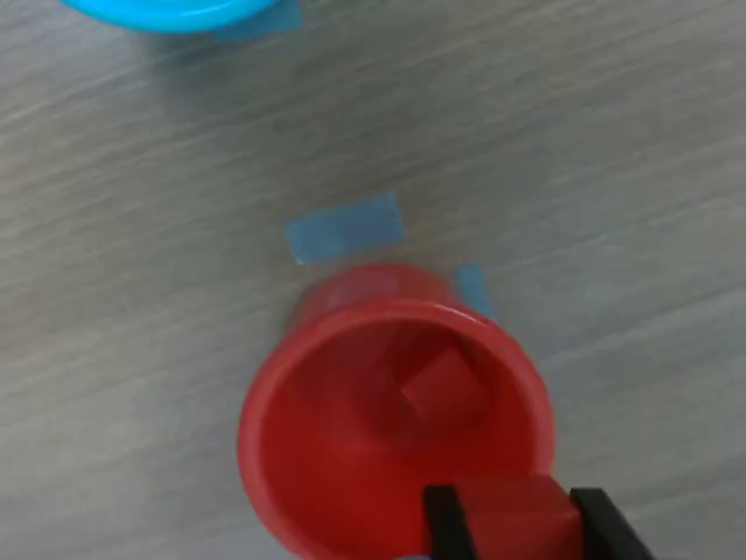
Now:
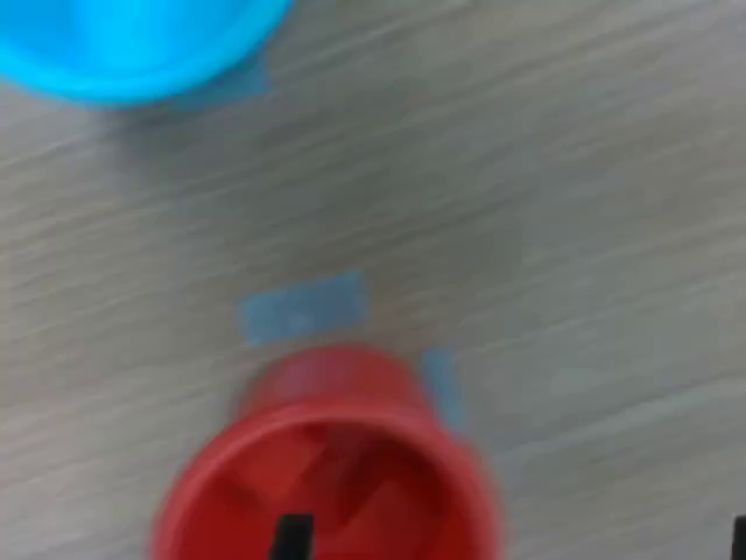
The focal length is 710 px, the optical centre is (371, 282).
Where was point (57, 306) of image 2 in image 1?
[118, 233]
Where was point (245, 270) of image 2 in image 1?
[289, 194]
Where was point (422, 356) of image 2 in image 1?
[456, 271]
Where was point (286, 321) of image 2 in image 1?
[329, 242]
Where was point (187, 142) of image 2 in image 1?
[231, 73]
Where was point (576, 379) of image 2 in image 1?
[601, 289]
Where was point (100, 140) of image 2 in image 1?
[151, 74]
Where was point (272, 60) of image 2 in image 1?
out of view
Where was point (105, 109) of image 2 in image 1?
[154, 43]
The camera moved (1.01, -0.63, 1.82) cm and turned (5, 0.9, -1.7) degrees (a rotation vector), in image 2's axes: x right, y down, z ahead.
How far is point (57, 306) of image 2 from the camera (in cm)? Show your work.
Same point in image 1: (118, 233)
Lens distortion: small
Corrected for the turn = (118, 233) rotated by (-5, -0.9, 1.7) degrees = (107, 287)
Parallax in x = 107 − 57 = 50 px
Pixels from centre = 107 − 371 = -264 px
Depth = (focal length × move right − pixels from centre × move ahead) ÷ parallax = (710 × 1.01 − (-264) × 1.82) ÷ 50 = (717.1 − (-480.48)) ÷ 50 = 1197.58 ÷ 50 = 24.0 cm
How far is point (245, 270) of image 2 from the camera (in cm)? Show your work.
Same point in image 1: (289, 194)
Lens distortion: small
Corrected for the turn = (289, 194) rotated by (-5, -0.9, 1.7) degrees = (280, 254)
Parallax in x = 280 − 245 = 35 px
Pixels from centre = 280 − 371 = -91 px
Depth = (focal length × move right − pixels from centre × move ahead) ÷ parallax = (710 × 1.01 − (-91) × 1.82) ÷ 35 = (717.1 − (-165.62)) ÷ 35 = 882.72 ÷ 35 = 25.2 cm
